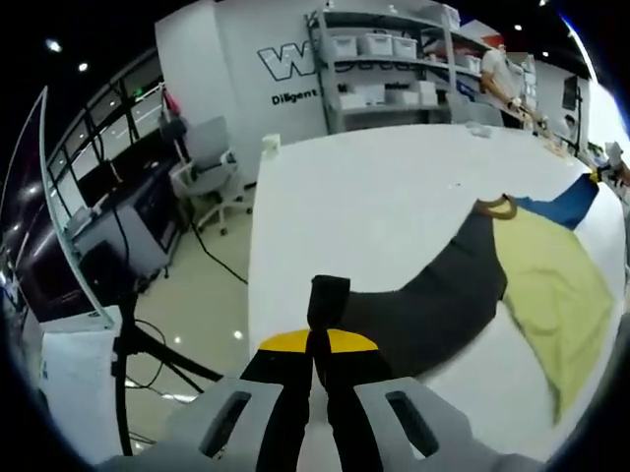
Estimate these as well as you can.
I want to know how far the dark grey sleeve located at (433, 305) is from the camera. In metres, please. Number only.
Answer:
0.2
Estimate depth: pixel (188, 190). In metres, please. Number only.
Answer:
1.6
Measure how much further back pixel (245, 201) is relative to the office chair located at (212, 172). In metres, please. Number only.
Answer:
0.3
Tell me how far into the scene the brown collar located at (495, 207) sits, measured from the camera. In metres, please. Number only.
Answer:
0.3
How far do you reckon the white table located at (374, 197) is from the office chair located at (212, 172) in metres? Number only.
Answer:
1.9
Does the camera see pixel (312, 78) from a shorter distance than the white table located at (374, 197)?
Answer:
No.
Which sits in front relative to the camera, pixel (400, 350) or pixel (195, 248)?
Answer:
pixel (400, 350)
